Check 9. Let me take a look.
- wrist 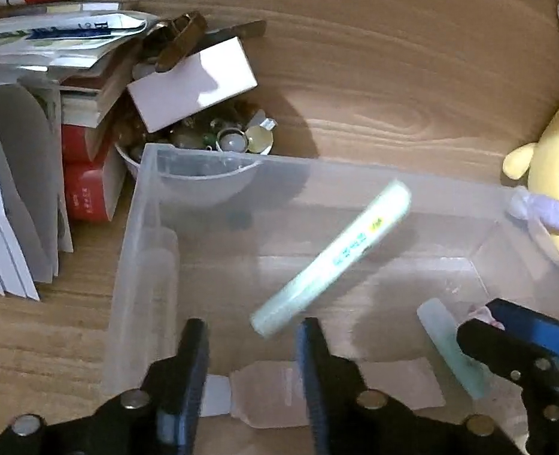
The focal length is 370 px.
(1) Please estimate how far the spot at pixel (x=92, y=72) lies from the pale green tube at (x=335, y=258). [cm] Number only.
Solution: 15.0
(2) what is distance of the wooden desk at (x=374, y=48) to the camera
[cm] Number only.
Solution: 27.1
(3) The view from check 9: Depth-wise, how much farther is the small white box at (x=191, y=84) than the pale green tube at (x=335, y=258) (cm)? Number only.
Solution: 2.8
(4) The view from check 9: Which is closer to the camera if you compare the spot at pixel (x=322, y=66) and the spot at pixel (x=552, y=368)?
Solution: spot at pixel (x=552, y=368)
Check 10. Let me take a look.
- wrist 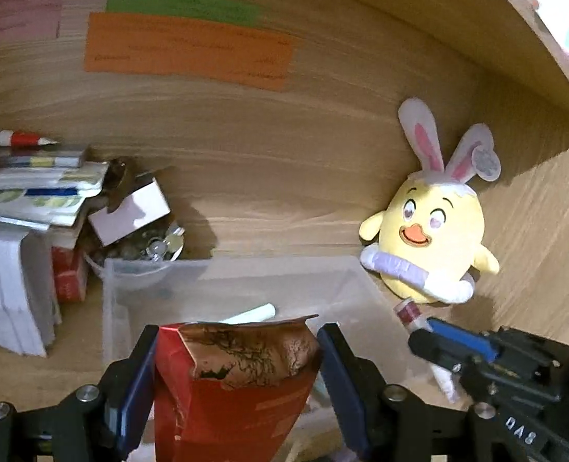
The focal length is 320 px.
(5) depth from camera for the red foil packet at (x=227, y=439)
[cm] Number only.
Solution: 8.9
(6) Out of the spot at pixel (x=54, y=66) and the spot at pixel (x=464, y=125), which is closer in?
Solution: spot at pixel (x=54, y=66)
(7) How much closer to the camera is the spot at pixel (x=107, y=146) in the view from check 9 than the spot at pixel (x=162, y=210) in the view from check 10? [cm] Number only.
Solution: 7.7
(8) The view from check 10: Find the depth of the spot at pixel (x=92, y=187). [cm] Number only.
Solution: 21.1
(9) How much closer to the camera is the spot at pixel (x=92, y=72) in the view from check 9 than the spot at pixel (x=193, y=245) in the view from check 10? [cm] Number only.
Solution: 25.0
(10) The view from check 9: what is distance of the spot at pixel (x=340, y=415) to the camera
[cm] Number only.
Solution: 7.7
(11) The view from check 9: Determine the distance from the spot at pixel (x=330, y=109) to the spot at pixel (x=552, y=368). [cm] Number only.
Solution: 26.0
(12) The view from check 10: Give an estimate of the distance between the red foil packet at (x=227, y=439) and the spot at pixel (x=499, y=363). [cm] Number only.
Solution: 18.7
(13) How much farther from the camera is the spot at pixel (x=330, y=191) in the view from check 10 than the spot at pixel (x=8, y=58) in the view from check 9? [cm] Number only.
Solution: 32.2
